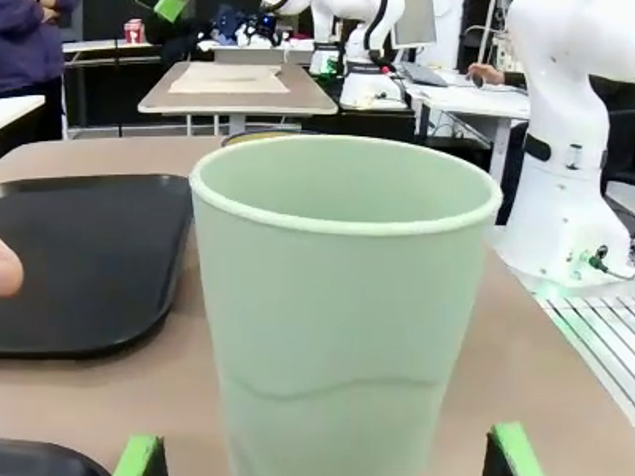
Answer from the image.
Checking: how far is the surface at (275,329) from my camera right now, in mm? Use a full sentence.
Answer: From where the picture was taken, the surface at (275,329) is about 137 millimetres away.
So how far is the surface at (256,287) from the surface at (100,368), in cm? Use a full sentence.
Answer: Going straight from the surface at (256,287) to the surface at (100,368) covers 23.4 centimetres.
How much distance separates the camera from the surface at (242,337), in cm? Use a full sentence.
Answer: Looking through the camera, the surface at (242,337) is about 14.4 centimetres away.
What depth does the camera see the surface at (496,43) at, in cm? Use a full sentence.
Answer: The depth of the surface at (496,43) is 451.6 centimetres.
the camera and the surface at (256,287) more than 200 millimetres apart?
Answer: No
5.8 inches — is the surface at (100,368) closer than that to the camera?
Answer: No
